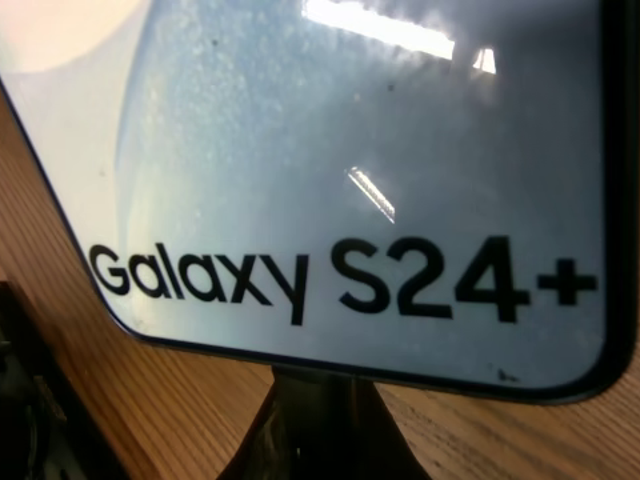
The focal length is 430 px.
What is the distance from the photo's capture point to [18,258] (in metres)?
0.400

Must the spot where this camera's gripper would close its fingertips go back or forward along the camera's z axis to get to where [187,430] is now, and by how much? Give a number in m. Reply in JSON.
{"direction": "forward", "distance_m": 0.179}

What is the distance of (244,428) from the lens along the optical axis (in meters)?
0.254

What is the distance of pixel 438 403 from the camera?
0.203 meters

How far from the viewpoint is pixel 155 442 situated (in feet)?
0.937

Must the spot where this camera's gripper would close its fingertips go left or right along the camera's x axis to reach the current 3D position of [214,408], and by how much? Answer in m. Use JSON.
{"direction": "left", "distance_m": 0.068}

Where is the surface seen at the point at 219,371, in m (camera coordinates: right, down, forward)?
(-0.061, 0.081, 0.269)

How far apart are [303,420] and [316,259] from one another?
0.029 meters

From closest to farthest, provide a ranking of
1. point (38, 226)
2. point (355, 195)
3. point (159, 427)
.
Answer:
point (355, 195)
point (159, 427)
point (38, 226)

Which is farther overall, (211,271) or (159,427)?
(159,427)

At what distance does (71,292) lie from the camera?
354 mm

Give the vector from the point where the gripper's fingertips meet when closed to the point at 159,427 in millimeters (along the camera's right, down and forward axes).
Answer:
(-108, 88, 191)

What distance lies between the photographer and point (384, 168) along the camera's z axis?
0.045 meters

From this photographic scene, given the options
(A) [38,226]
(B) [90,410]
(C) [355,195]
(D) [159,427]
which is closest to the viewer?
(C) [355,195]

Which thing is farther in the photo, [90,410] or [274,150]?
[90,410]

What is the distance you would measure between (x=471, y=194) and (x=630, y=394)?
0.179 meters

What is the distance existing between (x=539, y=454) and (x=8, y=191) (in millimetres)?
484

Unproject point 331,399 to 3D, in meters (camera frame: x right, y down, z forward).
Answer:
(0.002, 0.024, 0.066)

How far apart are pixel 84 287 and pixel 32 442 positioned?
11.1 cm

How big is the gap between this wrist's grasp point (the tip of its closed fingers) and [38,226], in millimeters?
394

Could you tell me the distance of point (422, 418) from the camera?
206mm

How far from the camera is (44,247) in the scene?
0.381 m

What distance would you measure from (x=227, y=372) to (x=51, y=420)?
0.137 m

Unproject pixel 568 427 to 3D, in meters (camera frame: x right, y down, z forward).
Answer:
(0.104, 0.079, 0.176)

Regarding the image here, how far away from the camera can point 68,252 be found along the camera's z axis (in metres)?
0.364

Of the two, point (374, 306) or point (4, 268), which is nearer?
point (374, 306)
